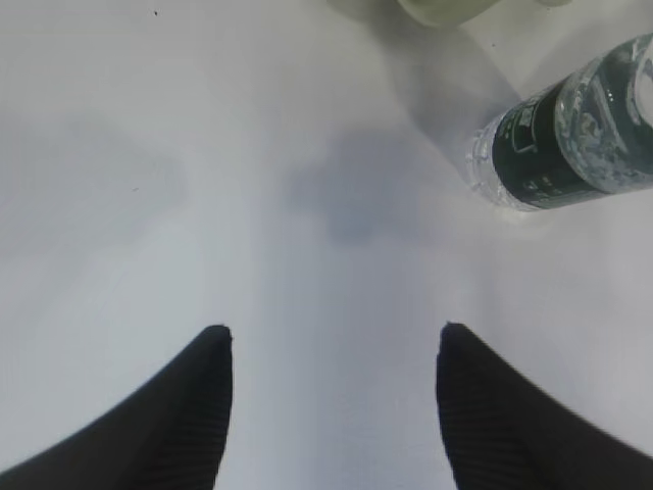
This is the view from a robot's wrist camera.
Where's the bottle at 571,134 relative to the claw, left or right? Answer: right
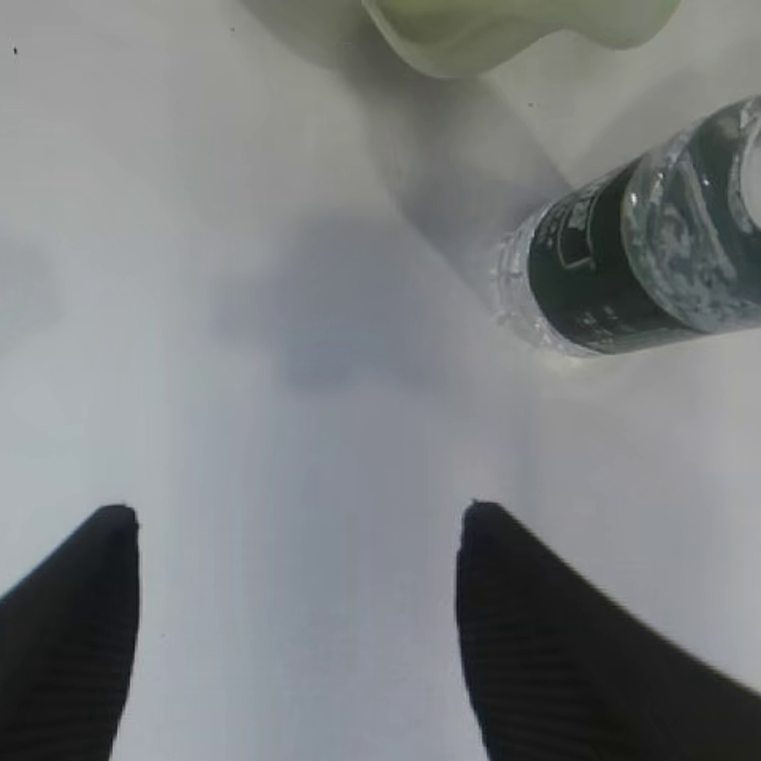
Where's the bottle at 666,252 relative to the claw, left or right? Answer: right
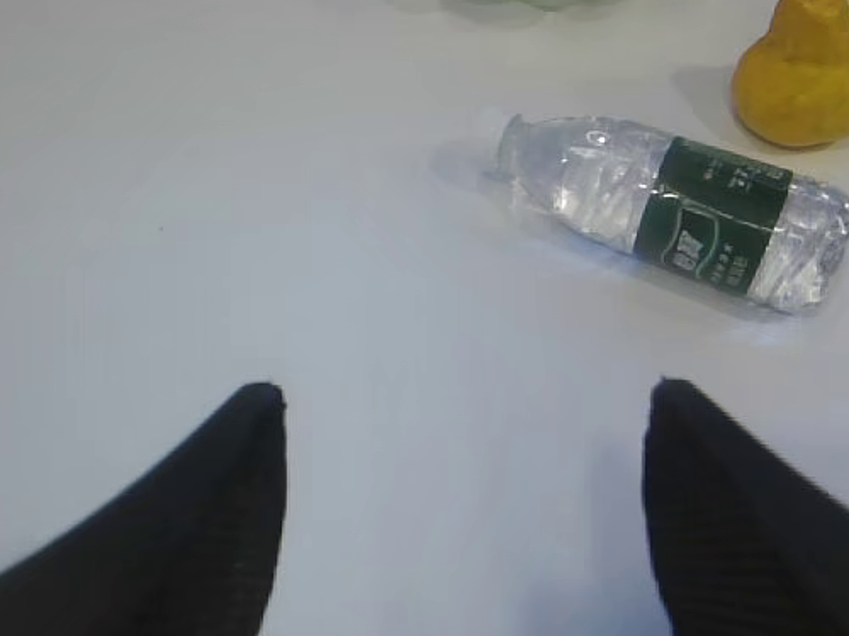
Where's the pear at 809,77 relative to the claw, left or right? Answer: right
